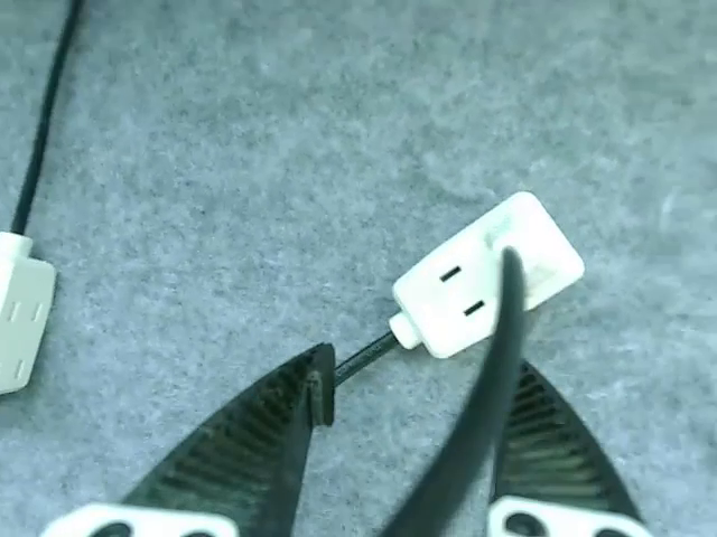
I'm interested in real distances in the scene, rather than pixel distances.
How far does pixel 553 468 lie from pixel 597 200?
0.094 meters

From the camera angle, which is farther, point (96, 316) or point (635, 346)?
point (96, 316)

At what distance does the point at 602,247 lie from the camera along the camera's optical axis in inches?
6.11

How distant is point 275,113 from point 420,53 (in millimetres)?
52

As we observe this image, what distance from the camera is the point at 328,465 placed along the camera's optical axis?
184 millimetres

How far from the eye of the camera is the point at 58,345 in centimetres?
20.1

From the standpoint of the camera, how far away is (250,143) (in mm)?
174

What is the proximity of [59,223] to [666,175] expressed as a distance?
0.690 ft

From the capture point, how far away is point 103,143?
0.186m

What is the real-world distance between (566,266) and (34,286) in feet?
0.605

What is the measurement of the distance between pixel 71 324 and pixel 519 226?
17.2 cm

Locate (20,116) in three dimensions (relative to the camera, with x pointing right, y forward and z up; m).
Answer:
(-0.132, 0.192, 0.058)

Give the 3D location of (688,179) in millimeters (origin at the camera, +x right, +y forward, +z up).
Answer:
(93, 148, 26)

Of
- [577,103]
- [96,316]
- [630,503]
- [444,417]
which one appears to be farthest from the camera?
[96,316]

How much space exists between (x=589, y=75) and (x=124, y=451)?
0.214 m

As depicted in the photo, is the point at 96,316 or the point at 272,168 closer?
the point at 272,168

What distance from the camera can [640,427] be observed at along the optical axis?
16.0 cm

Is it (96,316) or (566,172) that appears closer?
(566,172)

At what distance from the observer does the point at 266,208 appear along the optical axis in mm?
176

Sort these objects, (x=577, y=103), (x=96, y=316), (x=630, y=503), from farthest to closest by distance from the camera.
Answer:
1. (x=96, y=316)
2. (x=577, y=103)
3. (x=630, y=503)

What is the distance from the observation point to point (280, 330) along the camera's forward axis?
180 mm

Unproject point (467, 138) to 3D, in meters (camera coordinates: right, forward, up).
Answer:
(0.031, 0.159, 0.041)

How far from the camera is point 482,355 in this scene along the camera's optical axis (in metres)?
0.167
